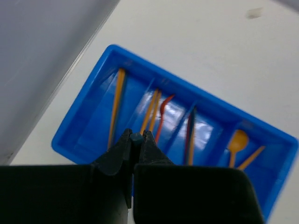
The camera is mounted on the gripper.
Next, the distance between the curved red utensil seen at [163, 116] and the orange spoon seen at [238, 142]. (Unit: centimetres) 15.1 cm
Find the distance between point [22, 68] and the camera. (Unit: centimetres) 31.7 cm
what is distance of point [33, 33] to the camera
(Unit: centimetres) 29.9 cm
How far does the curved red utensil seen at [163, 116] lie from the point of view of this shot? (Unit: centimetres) 36.7 cm
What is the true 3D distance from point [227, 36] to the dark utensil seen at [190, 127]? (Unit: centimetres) 21.6 cm
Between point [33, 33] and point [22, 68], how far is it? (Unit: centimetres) 6.4 cm
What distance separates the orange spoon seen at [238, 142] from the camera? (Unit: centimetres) 34.8 cm
